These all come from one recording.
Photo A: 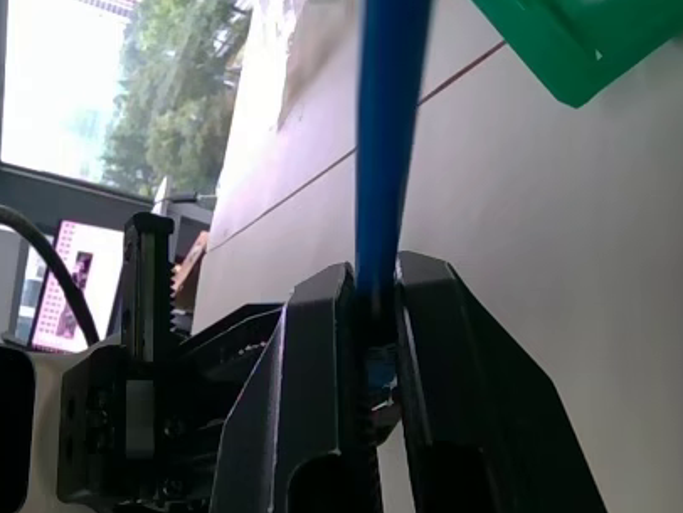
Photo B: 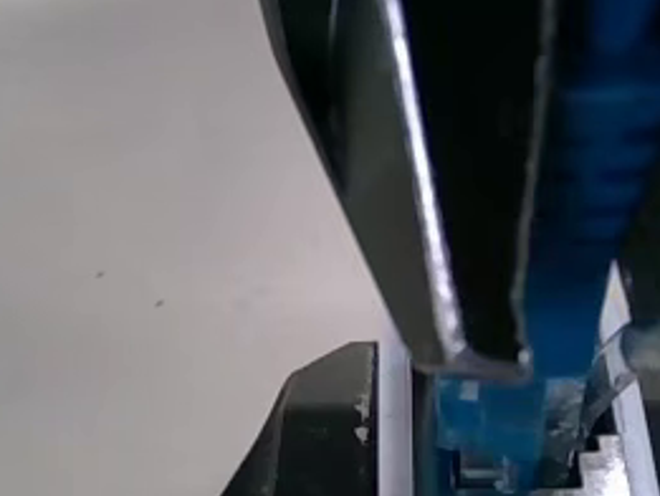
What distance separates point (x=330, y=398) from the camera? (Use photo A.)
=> Approximately 2.8 inches
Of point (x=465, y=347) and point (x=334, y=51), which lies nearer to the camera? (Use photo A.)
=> Point (x=465, y=347)
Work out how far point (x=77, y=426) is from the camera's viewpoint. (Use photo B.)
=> Approximately 4.5 inches
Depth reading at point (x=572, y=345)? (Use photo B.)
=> Approximately 2.4 inches
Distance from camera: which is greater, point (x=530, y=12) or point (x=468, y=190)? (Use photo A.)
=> Point (x=468, y=190)
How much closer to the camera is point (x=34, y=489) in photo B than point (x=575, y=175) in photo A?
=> 3.8 inches
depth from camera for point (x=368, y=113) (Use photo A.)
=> Approximately 2.7 inches
